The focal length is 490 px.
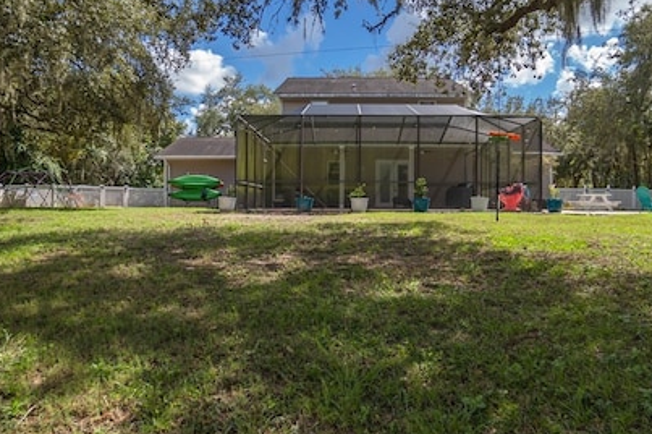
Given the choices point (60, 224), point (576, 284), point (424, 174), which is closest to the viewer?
point (576, 284)

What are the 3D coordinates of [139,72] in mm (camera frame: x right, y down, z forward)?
(-5547, -4372, 14869)

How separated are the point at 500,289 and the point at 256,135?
1288cm

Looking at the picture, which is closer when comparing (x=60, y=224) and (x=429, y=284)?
(x=429, y=284)

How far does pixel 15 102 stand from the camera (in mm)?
15507

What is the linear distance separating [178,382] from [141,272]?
2367mm

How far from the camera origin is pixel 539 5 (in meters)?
7.06

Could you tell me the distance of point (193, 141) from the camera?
2755cm

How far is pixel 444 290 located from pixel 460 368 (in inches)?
53.4

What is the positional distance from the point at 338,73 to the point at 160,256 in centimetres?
3385

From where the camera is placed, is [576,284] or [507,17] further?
[507,17]

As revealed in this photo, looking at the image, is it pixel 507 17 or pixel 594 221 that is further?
pixel 594 221

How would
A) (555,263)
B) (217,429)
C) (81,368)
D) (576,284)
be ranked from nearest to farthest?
(217,429) → (81,368) → (576,284) → (555,263)

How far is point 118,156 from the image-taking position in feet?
102

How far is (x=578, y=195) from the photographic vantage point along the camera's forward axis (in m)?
23.0

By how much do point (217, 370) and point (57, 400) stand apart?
71 cm

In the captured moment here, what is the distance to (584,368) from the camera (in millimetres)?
2502

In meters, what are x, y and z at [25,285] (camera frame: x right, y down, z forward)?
(-2.41, 0.54, 4.13)

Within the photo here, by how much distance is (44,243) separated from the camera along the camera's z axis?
618 cm

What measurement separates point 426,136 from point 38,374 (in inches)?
644

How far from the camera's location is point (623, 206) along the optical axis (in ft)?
74.0

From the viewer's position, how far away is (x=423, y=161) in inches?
743

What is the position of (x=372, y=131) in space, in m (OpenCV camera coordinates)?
(1.73, -3.10, 17.54)
